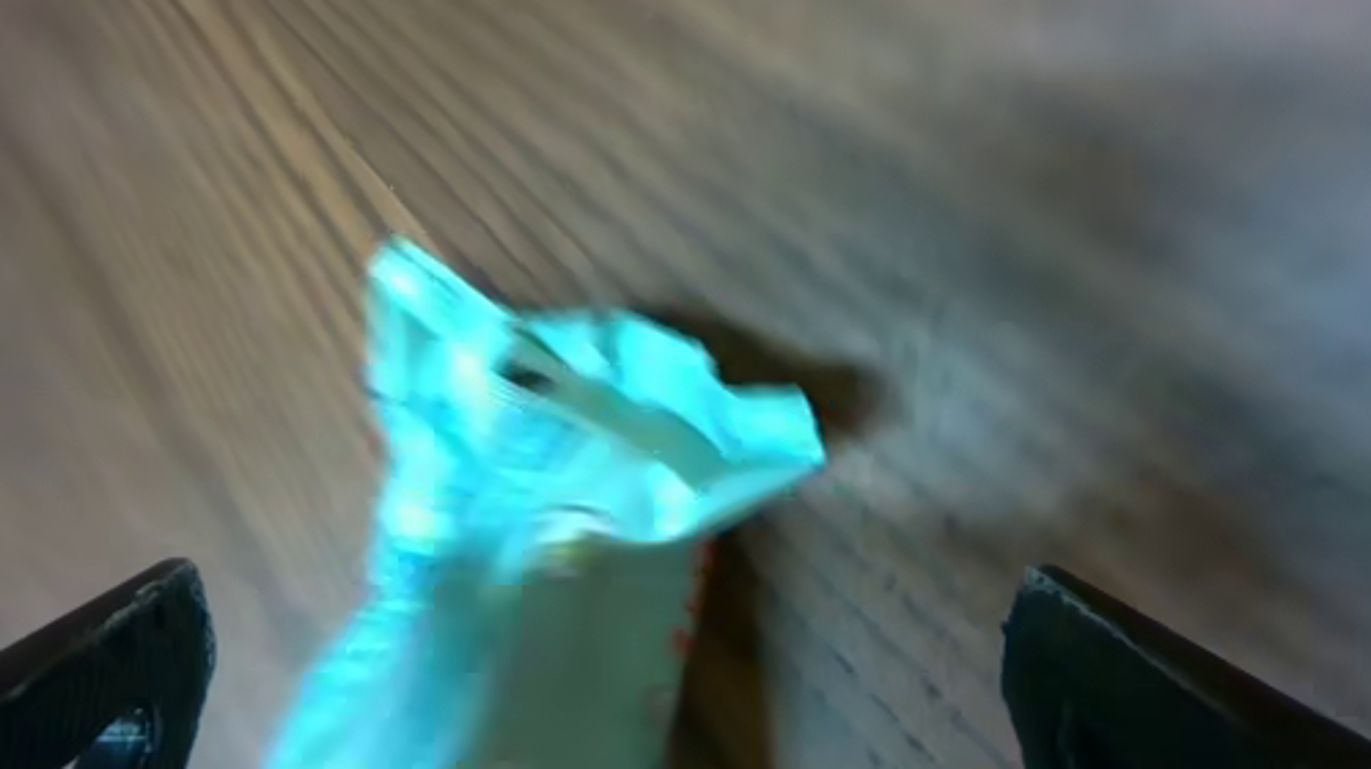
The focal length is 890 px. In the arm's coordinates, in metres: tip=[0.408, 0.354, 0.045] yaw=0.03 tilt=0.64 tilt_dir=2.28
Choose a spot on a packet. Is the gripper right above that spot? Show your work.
Packet: at (528, 523)
Spot straight below the gripper: (710, 538)
Gap right in the picture: about -0.020 m
Gap up in the picture: about 0.004 m
Picture right, in the arm's axes = (cos(yaw), sin(yaw)) = (cos(0.03), sin(0.03)) = (1.000, 0.030)
Picture up, in the arm's axes = (-sin(yaw), cos(yaw)) = (-0.030, 1.000)
Move = gap right * picture right + gap up * picture up = -0.020 * (1.000, 0.030) + 0.004 * (-0.030, 1.000) = (-0.020, 0.003) m
Target = tip + move = (0.408, 0.354) + (-0.020, 0.003) = (0.388, 0.357) m
Length of the move = sqrt((-0.020)^2 + 0.003^2) = 0.02022 m
Lined up (within 0.02 m)? 0.02022 >= 0.02, so no
